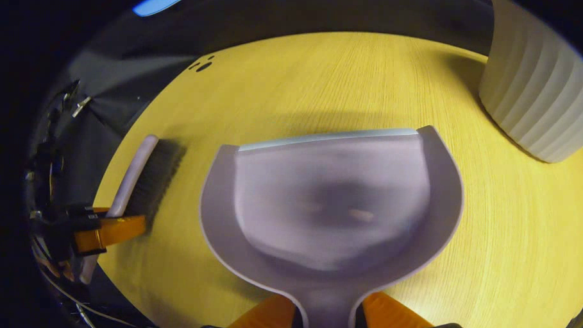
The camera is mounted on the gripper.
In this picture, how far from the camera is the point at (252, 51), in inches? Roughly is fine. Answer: 14 in
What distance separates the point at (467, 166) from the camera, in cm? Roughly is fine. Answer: 14 cm
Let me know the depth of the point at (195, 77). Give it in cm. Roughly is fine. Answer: 38 cm
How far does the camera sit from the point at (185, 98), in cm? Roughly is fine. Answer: 35 cm
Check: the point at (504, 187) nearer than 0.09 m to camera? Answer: nope
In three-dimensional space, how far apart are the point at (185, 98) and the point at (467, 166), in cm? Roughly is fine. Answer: 45 cm
